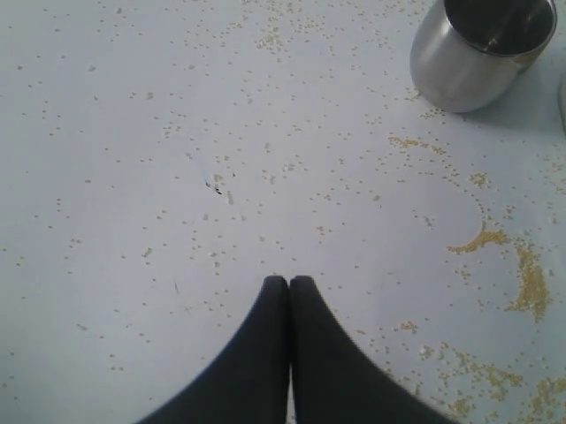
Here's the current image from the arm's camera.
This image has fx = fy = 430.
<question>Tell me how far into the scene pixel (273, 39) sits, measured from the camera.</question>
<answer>about 334 mm</answer>
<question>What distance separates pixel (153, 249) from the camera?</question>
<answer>about 281 mm</answer>
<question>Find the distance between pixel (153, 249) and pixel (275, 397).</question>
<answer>about 230 mm</answer>
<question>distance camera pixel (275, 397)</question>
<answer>about 66 mm</answer>
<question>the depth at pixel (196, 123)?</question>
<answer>about 310 mm</answer>
